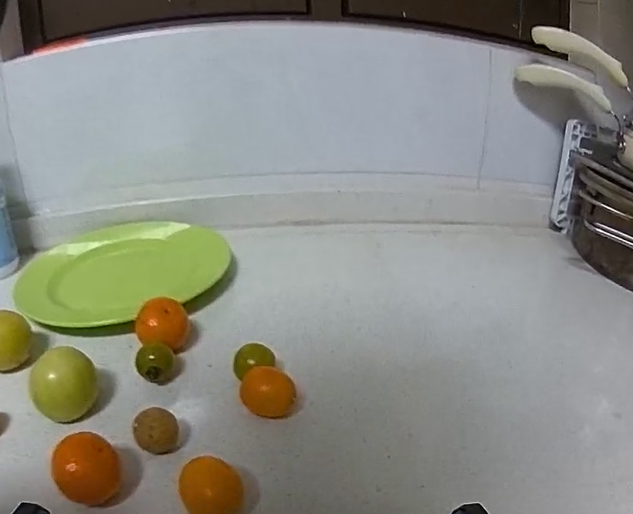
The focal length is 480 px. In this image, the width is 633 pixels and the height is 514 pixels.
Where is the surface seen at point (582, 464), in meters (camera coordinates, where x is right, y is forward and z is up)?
(0.182, 0.259, -0.123)

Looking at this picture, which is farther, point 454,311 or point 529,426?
point 454,311

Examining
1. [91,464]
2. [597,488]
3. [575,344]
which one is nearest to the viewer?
[91,464]

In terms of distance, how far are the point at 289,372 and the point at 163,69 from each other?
37.3 cm

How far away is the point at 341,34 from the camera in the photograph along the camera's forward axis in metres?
0.515

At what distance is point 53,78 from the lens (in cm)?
46.7

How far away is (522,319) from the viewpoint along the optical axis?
16.45 inches

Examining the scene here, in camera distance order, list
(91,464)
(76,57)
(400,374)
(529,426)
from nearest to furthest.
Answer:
(91,464)
(529,426)
(400,374)
(76,57)

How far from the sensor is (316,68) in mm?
529

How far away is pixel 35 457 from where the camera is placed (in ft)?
0.788

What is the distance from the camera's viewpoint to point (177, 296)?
39.4 centimetres

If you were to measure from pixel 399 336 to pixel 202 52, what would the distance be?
0.371m

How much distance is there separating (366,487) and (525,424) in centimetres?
12.9

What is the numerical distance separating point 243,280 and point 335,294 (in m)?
0.089

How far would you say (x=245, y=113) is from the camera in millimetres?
537

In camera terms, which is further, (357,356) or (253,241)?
(253,241)

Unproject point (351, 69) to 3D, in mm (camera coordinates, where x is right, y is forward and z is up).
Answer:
(46, 535, 225)

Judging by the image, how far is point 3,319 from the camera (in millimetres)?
306

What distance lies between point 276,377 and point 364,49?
0.413 m

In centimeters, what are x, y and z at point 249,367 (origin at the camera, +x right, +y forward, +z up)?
(-4.4, 30.6, -7.3)

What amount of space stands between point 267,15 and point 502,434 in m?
0.531

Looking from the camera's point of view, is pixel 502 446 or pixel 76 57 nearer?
pixel 502 446

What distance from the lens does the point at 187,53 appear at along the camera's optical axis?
49.3cm
